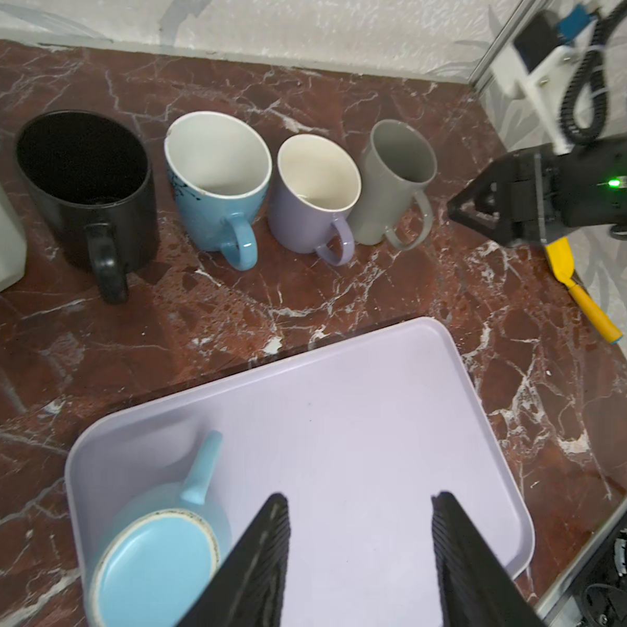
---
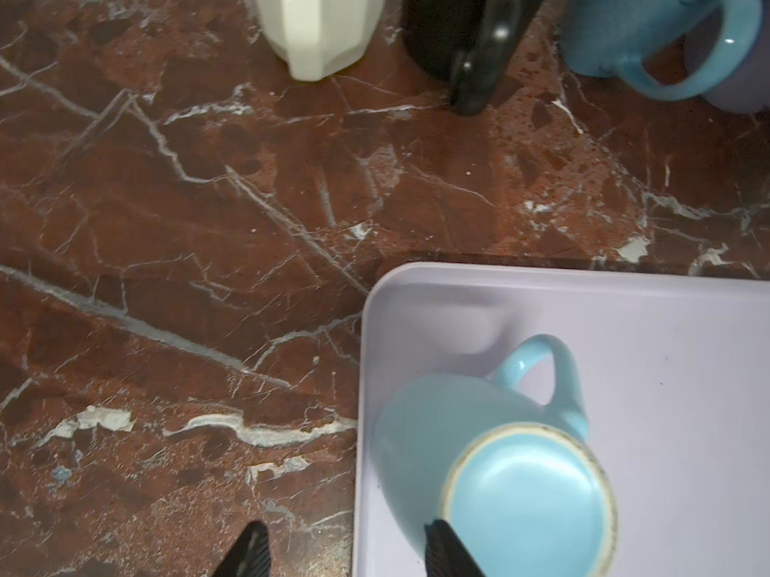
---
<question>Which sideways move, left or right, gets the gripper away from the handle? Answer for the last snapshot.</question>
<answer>left</answer>
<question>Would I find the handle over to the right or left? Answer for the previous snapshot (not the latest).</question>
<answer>left</answer>
